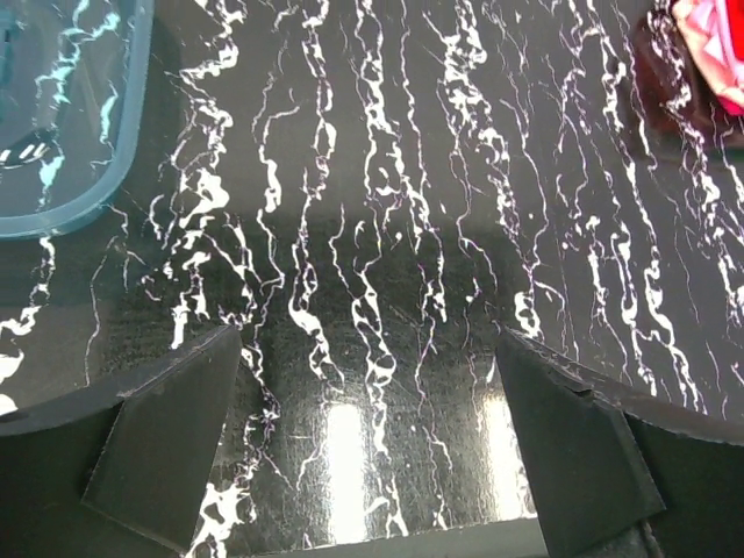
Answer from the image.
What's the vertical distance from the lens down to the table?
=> 14.9 inches
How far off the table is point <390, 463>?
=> 0.0 inches
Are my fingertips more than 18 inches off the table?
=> no
